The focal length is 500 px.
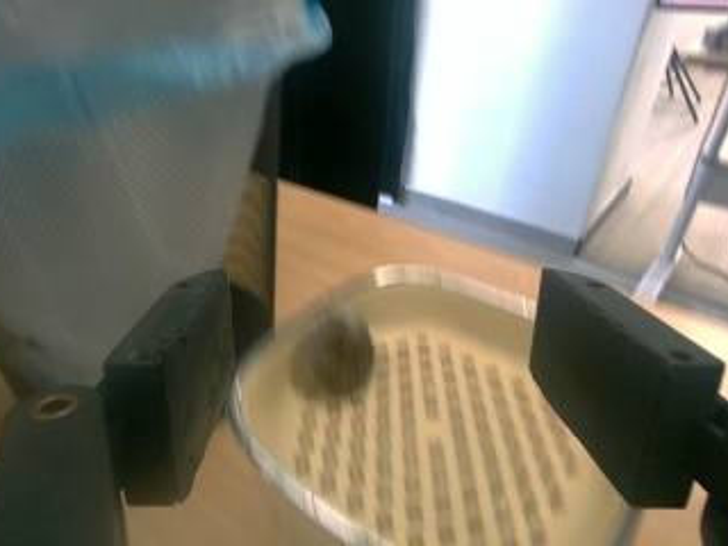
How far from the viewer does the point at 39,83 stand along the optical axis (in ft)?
0.554

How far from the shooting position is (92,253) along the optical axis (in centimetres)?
24.8

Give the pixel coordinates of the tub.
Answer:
(451,444)

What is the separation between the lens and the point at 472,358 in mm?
252

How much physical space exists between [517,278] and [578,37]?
51.91 inches

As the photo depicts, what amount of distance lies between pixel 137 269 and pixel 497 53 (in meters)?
1.655

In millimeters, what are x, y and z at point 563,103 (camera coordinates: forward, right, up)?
(1609, 635, 543)

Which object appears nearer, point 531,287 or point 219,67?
point 219,67

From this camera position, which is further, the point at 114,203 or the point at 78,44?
the point at 114,203

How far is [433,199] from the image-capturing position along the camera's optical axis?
6.662 ft

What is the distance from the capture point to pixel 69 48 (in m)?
0.177

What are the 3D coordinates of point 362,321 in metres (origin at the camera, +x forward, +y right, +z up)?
(0.246, -0.001, -0.024)

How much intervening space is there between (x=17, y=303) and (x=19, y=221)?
5.7cm

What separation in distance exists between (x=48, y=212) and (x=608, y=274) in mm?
1730

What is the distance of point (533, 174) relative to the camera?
175.8 cm

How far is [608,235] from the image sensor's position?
1.902 metres

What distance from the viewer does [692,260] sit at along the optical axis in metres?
1.771

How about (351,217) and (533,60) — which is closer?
(351,217)
